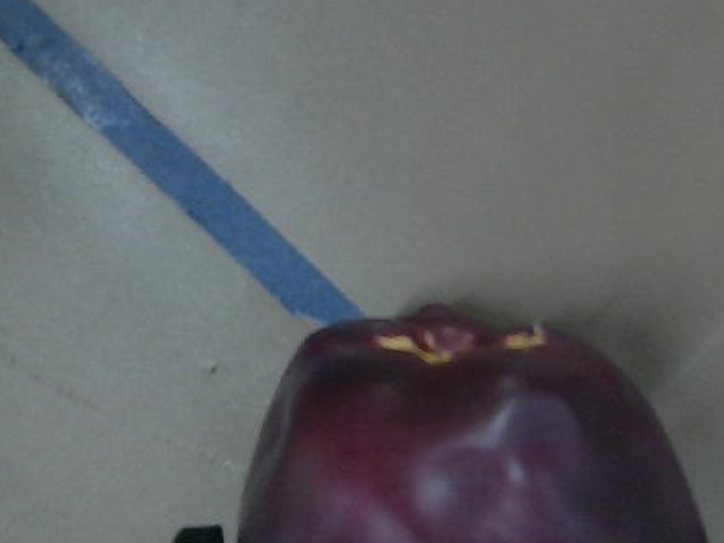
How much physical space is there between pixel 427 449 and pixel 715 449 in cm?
6.7

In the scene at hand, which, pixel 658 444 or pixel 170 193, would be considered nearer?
pixel 658 444

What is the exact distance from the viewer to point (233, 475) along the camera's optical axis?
176mm

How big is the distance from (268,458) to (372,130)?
0.063 meters

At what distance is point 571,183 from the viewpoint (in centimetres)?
15.8

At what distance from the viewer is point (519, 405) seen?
133 mm

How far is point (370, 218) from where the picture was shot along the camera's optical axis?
6.48 inches

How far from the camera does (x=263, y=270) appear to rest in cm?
16.9

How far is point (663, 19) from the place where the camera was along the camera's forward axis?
152mm

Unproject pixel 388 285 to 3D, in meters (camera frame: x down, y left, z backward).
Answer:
(0.003, -0.005, -0.166)

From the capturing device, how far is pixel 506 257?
162mm

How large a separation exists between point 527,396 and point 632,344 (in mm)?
38

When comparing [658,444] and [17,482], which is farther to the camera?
[17,482]

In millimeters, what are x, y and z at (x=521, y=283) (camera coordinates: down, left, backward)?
(2, -30, -163)

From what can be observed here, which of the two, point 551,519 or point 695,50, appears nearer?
point 551,519

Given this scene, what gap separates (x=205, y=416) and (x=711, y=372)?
3.90 inches

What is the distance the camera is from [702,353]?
0.160m

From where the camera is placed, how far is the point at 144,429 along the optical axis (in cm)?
17.7

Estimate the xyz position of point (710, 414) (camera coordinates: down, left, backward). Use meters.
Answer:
(0.027, -0.067, -0.162)

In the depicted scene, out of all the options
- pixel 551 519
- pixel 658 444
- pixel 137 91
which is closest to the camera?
pixel 551 519

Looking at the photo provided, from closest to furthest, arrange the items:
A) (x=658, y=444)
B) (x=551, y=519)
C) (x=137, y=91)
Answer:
1. (x=551, y=519)
2. (x=658, y=444)
3. (x=137, y=91)

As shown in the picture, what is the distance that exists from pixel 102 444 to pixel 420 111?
0.092m

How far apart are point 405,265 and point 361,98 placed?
0.033m
